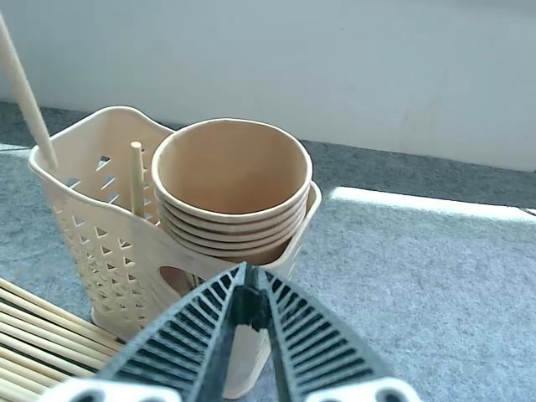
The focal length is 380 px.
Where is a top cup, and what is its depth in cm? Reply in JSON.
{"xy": [226, 171], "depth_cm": 21.5}
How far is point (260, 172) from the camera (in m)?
0.212
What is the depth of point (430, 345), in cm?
32.5
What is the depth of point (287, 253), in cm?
17.0
